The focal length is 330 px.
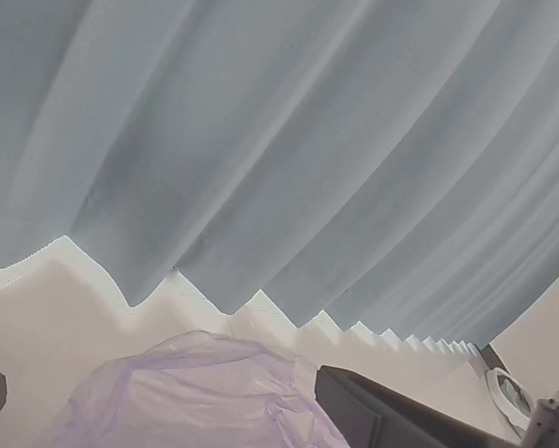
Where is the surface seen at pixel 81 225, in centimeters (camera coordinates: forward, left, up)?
(41.1, 27.4, -0.4)

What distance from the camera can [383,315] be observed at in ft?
3.138

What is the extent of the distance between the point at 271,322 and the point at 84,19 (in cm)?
62.3

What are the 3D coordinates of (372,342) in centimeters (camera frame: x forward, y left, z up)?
(95.9, -27.4, -32.8)

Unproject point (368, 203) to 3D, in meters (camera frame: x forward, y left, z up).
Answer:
(0.599, -0.154, 0.034)

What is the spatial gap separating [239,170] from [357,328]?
0.728m

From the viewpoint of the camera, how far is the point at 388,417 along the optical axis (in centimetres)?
7.4

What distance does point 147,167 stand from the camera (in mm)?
378

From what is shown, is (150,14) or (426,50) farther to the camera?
(426,50)

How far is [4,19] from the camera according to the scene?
0.663 feet

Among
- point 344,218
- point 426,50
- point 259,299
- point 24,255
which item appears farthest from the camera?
point 259,299

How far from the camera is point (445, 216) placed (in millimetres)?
713

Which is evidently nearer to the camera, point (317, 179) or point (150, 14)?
point (150, 14)

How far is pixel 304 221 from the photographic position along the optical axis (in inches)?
19.30

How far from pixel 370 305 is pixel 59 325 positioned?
0.679m

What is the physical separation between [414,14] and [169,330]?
565 millimetres

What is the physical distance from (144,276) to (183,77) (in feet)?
0.869

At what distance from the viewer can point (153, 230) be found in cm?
40.4

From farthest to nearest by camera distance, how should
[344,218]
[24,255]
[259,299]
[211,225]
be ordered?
[259,299]
[344,218]
[211,225]
[24,255]

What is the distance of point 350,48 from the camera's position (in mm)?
410

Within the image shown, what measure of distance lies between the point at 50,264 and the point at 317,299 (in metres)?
0.487

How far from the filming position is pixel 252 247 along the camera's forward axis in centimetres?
50.6

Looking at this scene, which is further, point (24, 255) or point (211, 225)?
point (211, 225)
